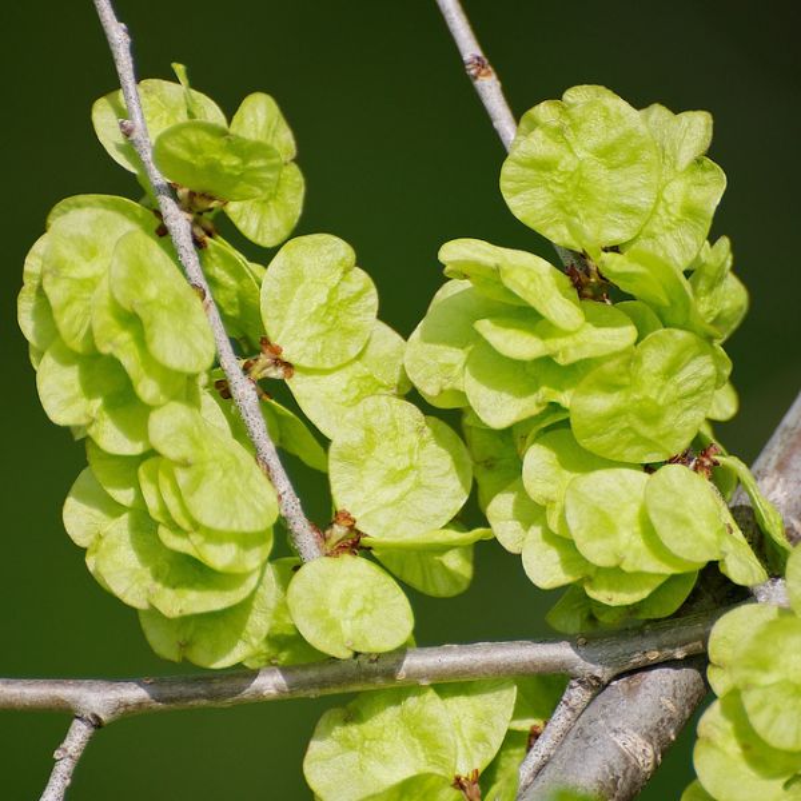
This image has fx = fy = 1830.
Input: Under 30 cm from the camera, the grey branch at (x=624, y=733)?
Output: Yes
Input: i need the depth for the green winged seed at (x=160, y=572)
[cm]
Output: 15.6 cm
Input: So how far away from us is the thin twig at (x=557, y=728) in this picture? [cm]
Output: 16.7 cm
Input: Depth of point (x=569, y=489) from the viewer? [cm]
Output: 15.6 cm
Input: Using depth, how far is the grey branch at (x=624, y=733) from the green winged seed at (x=160, y=572)? [cm]
Output: 4.4 cm
